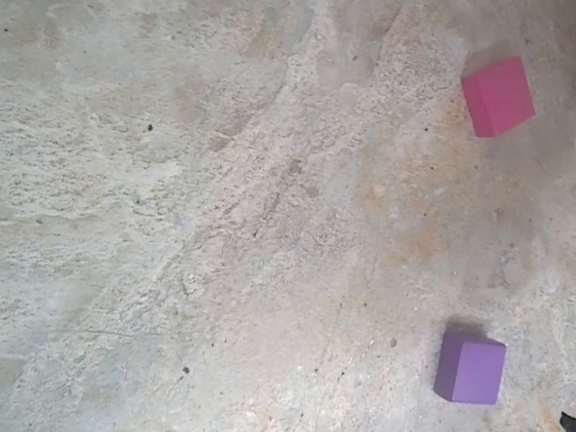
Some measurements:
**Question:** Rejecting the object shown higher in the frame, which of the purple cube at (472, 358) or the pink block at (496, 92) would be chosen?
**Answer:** the purple cube

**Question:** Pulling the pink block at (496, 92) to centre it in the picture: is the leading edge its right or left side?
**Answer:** left

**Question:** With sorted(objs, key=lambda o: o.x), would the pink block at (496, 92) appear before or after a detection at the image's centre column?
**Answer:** after

